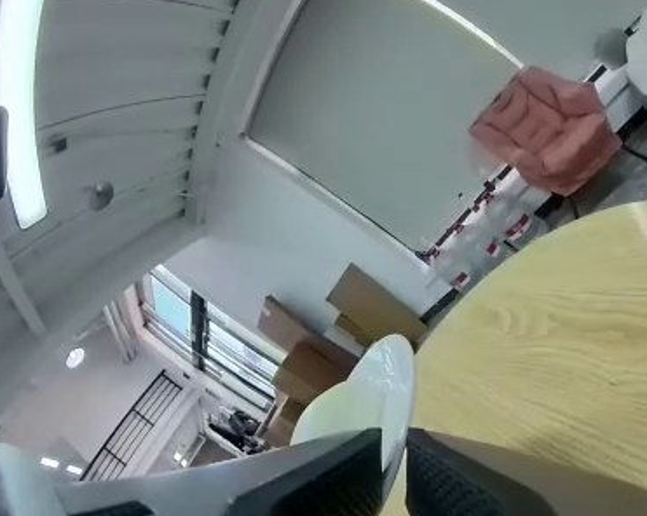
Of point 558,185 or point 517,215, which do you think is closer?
point 558,185

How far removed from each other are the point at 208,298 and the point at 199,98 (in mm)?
2698

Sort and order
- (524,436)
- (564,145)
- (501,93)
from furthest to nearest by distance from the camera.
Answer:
(501,93) → (564,145) → (524,436)

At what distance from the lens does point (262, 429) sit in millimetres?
3125

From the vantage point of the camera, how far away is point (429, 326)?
7.547 feet

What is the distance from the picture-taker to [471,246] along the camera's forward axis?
67.00 inches

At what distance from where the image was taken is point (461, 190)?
1909mm

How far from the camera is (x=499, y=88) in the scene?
57.58 inches

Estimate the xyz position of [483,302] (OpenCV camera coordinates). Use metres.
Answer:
(0.259, 0.067, 0.372)

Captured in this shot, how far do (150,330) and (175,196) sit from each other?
5739mm

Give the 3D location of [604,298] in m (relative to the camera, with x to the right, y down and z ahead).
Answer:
(0.259, 0.027, 0.157)

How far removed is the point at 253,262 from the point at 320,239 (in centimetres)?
96.8

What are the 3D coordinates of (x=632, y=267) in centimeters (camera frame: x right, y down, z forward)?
(28.4, -0.6, 14.3)

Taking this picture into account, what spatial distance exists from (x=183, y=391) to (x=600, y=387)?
8879 mm

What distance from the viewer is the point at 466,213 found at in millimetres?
1935

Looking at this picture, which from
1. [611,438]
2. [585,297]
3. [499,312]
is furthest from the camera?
[499,312]

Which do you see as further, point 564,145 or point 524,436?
point 564,145

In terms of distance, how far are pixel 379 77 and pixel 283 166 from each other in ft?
3.730

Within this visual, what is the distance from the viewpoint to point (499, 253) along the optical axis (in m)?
1.595

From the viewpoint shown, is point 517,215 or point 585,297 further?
point 517,215

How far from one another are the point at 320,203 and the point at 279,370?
5.566ft

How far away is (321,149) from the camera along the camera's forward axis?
233.2 cm

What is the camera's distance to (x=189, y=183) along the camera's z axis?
2.868 metres
